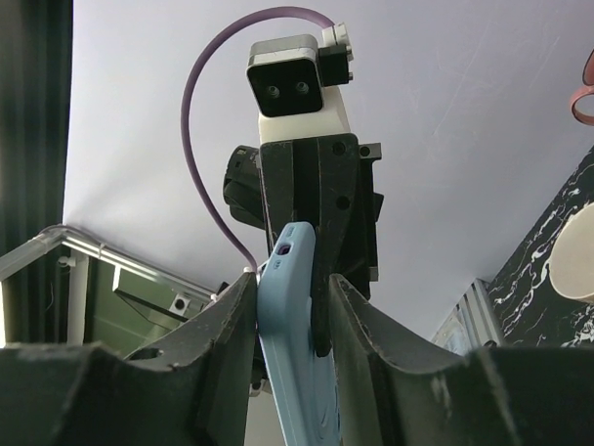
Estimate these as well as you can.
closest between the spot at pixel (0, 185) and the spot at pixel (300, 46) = spot at pixel (300, 46)
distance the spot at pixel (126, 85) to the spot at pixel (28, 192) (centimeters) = 206.5
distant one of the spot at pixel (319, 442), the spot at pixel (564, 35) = spot at pixel (564, 35)
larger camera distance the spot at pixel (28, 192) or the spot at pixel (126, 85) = spot at pixel (28, 192)
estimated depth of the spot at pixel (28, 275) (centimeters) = 266.1
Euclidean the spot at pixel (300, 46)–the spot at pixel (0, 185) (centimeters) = 253.2
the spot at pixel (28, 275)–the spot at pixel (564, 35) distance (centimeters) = 316.9
